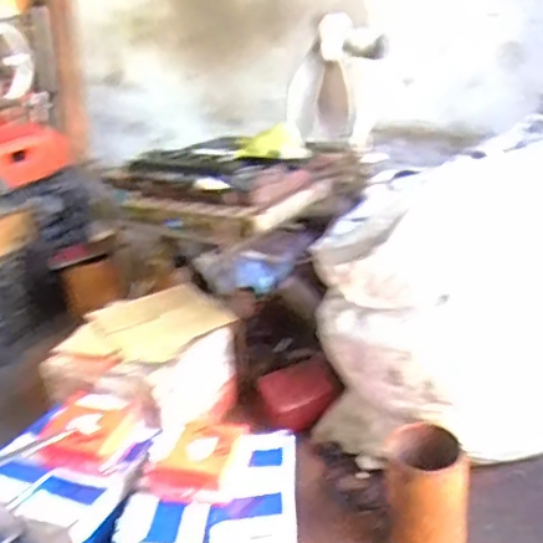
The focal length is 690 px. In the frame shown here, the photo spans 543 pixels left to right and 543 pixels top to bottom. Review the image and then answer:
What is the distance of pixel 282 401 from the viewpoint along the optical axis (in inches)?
46.89

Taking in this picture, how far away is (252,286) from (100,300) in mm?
340

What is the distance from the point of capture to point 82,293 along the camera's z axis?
153.9cm

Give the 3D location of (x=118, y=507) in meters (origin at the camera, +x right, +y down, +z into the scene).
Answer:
(-0.202, 0.312, 0.921)

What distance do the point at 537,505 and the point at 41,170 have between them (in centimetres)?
127.2

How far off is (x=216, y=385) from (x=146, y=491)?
0.33 m

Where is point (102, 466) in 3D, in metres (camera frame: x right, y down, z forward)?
(-0.234, 0.270, 0.965)

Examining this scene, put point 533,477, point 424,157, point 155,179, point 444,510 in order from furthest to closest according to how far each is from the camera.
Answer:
point 424,157
point 155,179
point 533,477
point 444,510

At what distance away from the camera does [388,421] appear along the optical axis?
1.05 m

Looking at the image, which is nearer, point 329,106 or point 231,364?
point 231,364

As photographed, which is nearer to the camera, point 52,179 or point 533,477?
point 533,477

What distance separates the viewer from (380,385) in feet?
3.35

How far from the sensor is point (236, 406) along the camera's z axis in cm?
126.5

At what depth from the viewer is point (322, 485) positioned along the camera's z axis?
1020mm

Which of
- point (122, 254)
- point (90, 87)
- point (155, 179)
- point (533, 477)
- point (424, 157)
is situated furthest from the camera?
point (90, 87)

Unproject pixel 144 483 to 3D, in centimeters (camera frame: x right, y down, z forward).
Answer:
(-16.9, 28.3, 92.7)

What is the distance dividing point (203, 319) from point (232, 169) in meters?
0.29

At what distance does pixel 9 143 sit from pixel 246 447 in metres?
0.97

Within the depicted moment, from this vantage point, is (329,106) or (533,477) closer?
(533,477)

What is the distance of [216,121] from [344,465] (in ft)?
5.63

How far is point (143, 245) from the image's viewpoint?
1495mm

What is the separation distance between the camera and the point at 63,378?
110.5cm

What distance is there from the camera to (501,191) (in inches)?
44.10
